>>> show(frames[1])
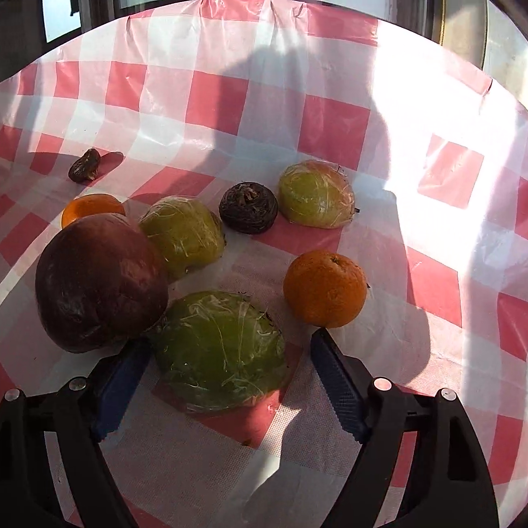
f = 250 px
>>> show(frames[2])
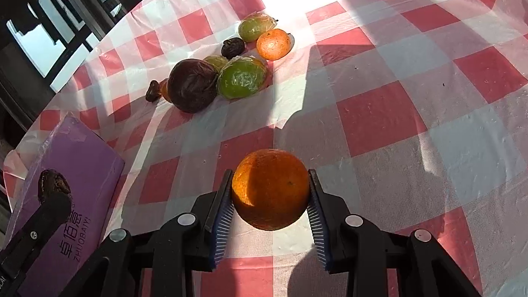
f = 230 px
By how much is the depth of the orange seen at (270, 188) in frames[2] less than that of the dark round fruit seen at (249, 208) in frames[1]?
6.3 centimetres
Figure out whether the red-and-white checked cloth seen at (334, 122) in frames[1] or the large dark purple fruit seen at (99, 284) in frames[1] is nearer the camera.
the large dark purple fruit
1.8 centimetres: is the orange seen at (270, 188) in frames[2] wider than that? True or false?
true
